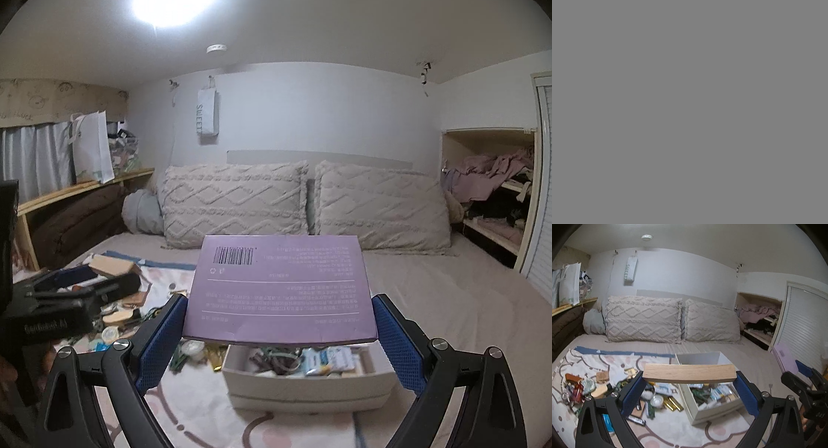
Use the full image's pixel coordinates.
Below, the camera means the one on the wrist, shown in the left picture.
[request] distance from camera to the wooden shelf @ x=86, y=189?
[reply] ~82.6 cm
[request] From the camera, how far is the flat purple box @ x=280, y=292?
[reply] ~10.9 cm
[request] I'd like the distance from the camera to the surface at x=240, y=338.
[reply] ~9.4 cm
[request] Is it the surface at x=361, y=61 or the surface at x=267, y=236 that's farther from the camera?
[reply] the surface at x=361, y=61
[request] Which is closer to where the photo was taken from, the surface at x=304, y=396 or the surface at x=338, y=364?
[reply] the surface at x=304, y=396
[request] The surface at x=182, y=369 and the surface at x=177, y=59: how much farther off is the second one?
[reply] ~60.8 cm
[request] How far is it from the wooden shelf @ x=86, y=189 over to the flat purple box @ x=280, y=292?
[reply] ~119.6 cm
